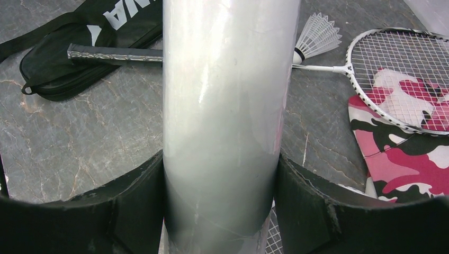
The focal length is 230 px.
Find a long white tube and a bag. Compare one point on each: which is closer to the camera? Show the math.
Long white tube: pixel (230, 37), depth ≈ 8.5 cm
Bag: pixel (108, 23), depth ≈ 35.9 cm
Depths: 8.5 < 35.9
Answer: long white tube
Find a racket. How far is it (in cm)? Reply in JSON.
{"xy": [395, 69], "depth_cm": 36.6}
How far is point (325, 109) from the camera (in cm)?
35.0
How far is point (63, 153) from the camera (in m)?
0.32
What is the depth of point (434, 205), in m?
0.04
